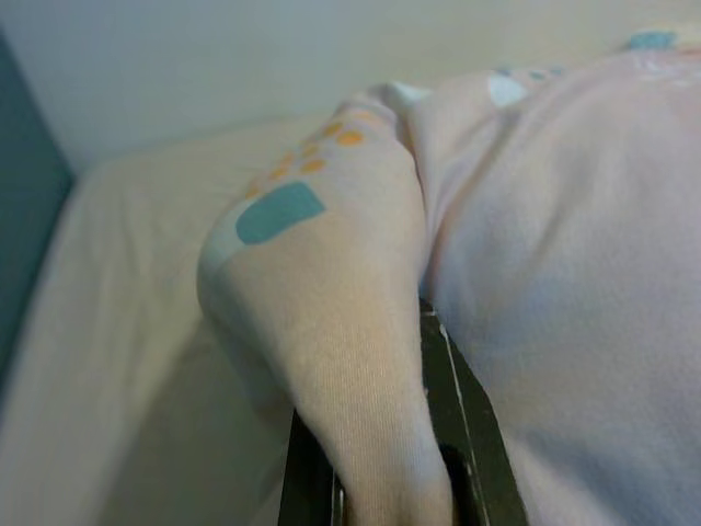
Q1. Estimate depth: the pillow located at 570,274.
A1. The camera sees the pillow located at 570,274 at a depth of 8.6 centimetres.

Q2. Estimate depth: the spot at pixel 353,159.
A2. The camera sees the spot at pixel 353,159 at a depth of 11.1 centimetres.

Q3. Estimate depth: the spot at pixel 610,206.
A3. The camera sees the spot at pixel 610,206 at a depth of 9.3 centimetres.

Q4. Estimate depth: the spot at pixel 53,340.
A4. The camera sees the spot at pixel 53,340 at a depth of 45.8 centimetres.

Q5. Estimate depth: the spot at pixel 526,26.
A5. The camera sees the spot at pixel 526,26 at a depth of 89.2 centimetres.

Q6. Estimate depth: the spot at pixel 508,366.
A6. The camera sees the spot at pixel 508,366 at a depth of 8.5 centimetres.

